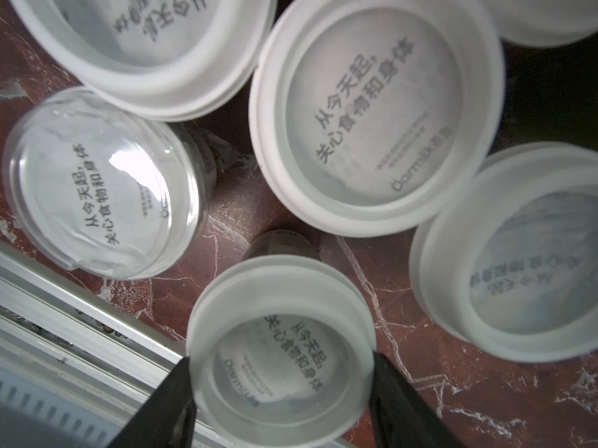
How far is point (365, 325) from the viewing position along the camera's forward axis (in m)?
0.091

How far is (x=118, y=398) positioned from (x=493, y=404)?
29.5 centimetres

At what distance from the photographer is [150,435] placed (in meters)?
0.060

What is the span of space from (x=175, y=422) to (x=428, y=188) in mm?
96

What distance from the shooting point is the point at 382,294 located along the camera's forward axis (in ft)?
0.583

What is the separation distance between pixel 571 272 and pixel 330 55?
10.8 cm

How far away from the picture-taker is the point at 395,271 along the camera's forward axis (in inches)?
6.79

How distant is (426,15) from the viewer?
0.066 meters

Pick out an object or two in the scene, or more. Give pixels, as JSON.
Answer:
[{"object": "clear-topped jar", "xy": [100, 186]}]

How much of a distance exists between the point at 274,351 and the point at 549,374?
0.228 metres

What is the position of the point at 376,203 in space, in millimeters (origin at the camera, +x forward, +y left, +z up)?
(83, -24, 6)

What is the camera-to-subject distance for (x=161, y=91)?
0.225 feet

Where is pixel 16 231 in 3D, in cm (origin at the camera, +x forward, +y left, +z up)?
(16.0, 18.8, -0.5)

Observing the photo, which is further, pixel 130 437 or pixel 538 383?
pixel 538 383

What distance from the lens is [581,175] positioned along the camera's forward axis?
0.078 m

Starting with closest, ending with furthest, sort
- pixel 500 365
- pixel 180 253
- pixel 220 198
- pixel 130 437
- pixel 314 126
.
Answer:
pixel 130 437, pixel 314 126, pixel 180 253, pixel 220 198, pixel 500 365

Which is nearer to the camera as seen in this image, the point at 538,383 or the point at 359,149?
the point at 359,149

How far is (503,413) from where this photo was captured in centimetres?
21.2
